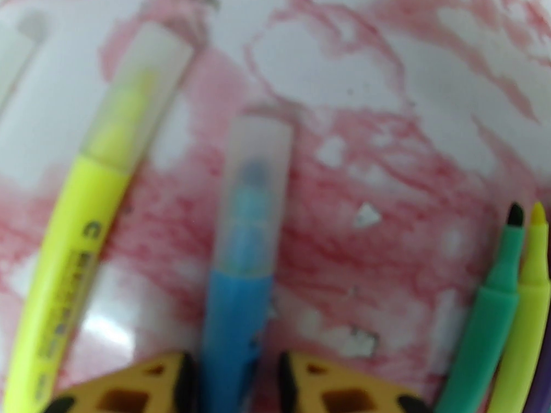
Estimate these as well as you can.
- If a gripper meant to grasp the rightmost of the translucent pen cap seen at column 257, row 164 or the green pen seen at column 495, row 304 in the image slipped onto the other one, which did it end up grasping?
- the translucent pen cap
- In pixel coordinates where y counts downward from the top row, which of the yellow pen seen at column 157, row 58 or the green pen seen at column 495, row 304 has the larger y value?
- the green pen
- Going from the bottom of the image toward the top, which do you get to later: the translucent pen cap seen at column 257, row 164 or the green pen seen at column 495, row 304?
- the translucent pen cap
